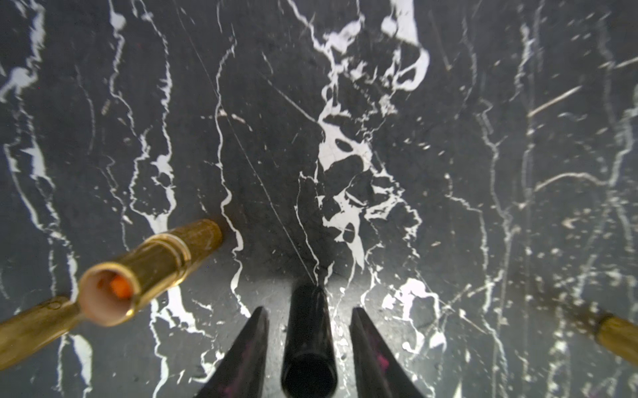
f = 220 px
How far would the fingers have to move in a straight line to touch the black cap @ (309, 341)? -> approx. 0.015 m
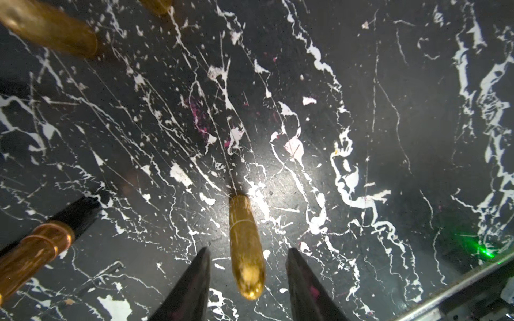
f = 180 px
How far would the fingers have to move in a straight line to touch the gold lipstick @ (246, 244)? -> approx. 0.007 m
